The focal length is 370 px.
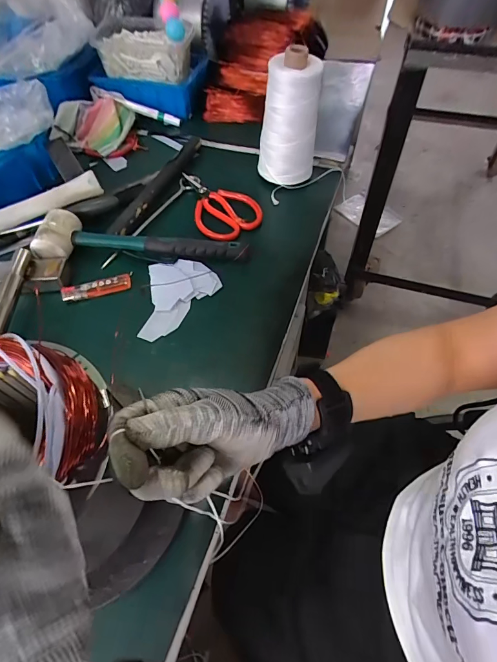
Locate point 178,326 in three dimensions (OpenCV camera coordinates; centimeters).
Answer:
(-8.6, -0.6, 44.8)

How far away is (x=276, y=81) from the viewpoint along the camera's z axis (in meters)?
0.474

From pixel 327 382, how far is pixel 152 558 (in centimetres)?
21.2

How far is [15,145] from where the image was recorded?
0.502m

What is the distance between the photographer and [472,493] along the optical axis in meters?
0.243

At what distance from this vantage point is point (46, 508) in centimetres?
14.6

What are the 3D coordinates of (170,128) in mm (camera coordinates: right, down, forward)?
(-142, -367, 667)

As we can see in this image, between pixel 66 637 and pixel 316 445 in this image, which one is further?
pixel 316 445

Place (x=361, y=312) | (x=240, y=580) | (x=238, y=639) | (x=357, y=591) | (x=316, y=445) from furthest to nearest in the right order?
(x=361, y=312) → (x=240, y=580) → (x=238, y=639) → (x=357, y=591) → (x=316, y=445)

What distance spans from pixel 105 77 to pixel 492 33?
0.759m

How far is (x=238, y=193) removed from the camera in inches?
22.16

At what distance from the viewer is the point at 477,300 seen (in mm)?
1159

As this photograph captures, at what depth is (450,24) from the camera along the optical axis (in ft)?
2.388

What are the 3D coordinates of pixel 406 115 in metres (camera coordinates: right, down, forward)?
(0.343, -0.468, 0.795)

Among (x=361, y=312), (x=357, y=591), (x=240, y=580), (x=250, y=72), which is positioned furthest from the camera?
(x=361, y=312)

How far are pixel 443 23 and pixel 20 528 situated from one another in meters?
1.008

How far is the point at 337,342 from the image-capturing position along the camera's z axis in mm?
1384

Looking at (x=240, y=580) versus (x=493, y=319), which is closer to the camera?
(x=493, y=319)

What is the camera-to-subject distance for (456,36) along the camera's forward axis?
758 mm

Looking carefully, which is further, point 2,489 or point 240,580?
point 240,580

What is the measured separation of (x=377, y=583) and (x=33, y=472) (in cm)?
37.5

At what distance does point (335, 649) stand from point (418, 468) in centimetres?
22.6

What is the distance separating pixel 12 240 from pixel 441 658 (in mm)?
670
